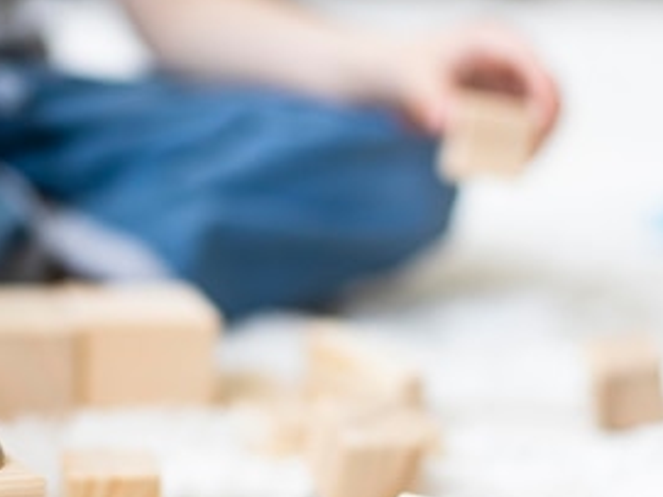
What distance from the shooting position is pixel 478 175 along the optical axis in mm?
857

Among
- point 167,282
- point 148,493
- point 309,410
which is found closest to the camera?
point 148,493

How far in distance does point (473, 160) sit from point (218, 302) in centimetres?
17

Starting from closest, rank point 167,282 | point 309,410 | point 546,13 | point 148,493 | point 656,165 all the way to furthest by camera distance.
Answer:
point 148,493
point 309,410
point 167,282
point 656,165
point 546,13

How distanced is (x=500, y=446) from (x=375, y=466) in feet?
0.36

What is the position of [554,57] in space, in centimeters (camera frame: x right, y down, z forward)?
(27, -23, 203)

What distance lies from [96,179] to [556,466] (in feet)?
1.22

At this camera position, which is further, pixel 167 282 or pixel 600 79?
pixel 600 79

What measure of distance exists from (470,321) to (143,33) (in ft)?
0.99

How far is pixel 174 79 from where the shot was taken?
3.51ft

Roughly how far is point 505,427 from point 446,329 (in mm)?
183

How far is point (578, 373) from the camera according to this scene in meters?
0.86

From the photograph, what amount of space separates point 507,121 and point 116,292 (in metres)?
0.22

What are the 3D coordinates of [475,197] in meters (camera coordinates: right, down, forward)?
(0.12, -0.04, 1.35)

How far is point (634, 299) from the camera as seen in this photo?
3.40ft

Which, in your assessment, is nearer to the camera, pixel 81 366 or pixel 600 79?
pixel 81 366

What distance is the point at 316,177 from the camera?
0.95 metres

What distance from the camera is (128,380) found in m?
0.77

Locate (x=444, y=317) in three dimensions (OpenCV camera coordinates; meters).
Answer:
(0.06, 0.04, 0.97)

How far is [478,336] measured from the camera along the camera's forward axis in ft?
3.08

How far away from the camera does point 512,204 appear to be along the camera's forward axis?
132 centimetres

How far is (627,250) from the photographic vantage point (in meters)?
1.16
